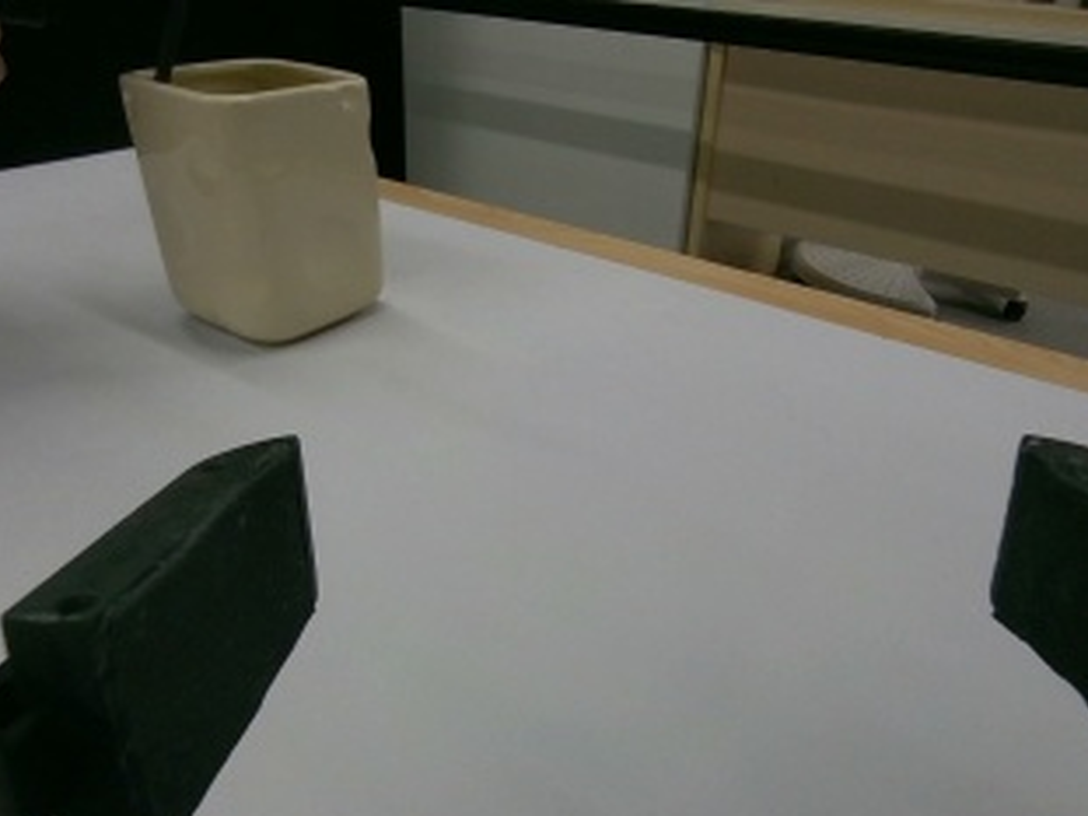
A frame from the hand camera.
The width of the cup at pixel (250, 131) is ten centimetres.
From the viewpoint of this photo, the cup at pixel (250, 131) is twenty-nine centimetres away.
